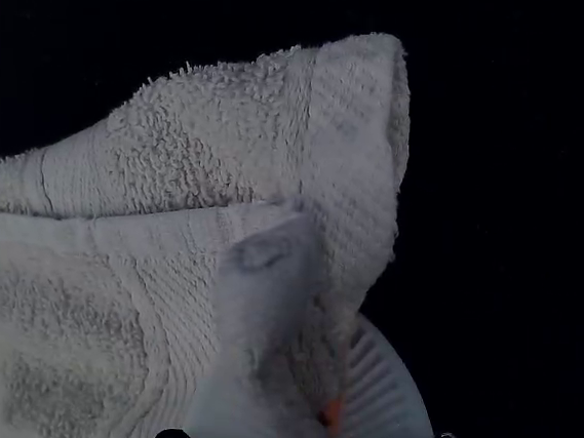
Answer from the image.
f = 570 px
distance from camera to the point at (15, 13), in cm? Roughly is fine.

The point at (15, 13) sits about 16 centimetres away.

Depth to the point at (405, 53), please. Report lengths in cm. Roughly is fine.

It's roughly 11 centimetres from the lens.

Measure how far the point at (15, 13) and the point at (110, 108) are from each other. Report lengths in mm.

That's roughly 60 millimetres.

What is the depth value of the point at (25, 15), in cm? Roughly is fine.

About 15 centimetres.

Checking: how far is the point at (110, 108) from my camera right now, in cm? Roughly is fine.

Maybe 14 centimetres.

